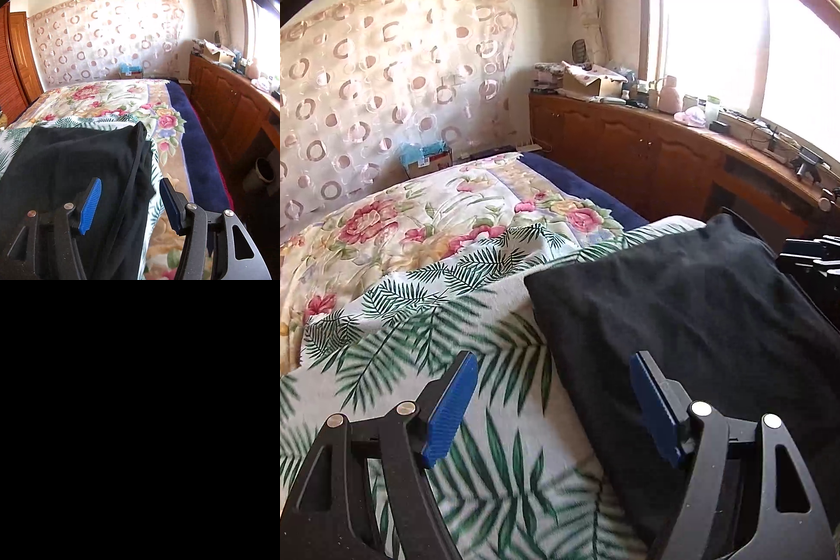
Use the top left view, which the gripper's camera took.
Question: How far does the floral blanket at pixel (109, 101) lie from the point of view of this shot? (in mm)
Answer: About 891 millimeters.

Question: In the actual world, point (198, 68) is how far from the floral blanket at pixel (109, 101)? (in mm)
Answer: That's roughly 1231 millimeters.

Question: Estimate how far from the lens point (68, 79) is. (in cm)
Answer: About 171.7 centimeters from the camera.

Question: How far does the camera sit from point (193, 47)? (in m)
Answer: The depth is 1.427 meters.

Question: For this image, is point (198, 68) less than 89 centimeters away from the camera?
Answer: no

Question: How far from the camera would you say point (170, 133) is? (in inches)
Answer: Estimated at 24.7 inches.

